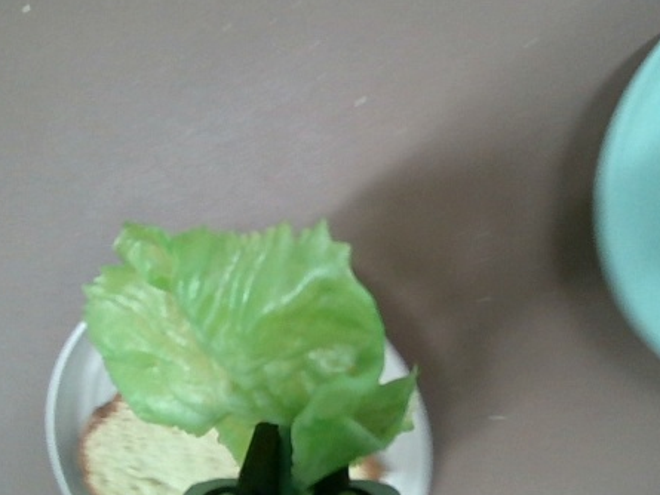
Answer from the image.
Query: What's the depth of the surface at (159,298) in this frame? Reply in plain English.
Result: In camera coordinates, the surface at (159,298) has a depth of 14.8 cm.
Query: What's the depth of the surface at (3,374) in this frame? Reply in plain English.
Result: In camera coordinates, the surface at (3,374) has a depth of 33.2 cm.
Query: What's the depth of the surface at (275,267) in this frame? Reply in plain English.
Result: In camera coordinates, the surface at (275,267) has a depth of 14.3 cm.
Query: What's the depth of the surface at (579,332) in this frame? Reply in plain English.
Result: In camera coordinates, the surface at (579,332) has a depth of 28.1 cm.
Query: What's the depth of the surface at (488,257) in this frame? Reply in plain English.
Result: In camera coordinates, the surface at (488,257) has a depth of 28.0 cm.
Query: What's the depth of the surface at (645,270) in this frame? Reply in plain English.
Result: In camera coordinates, the surface at (645,270) has a depth of 25.5 cm.
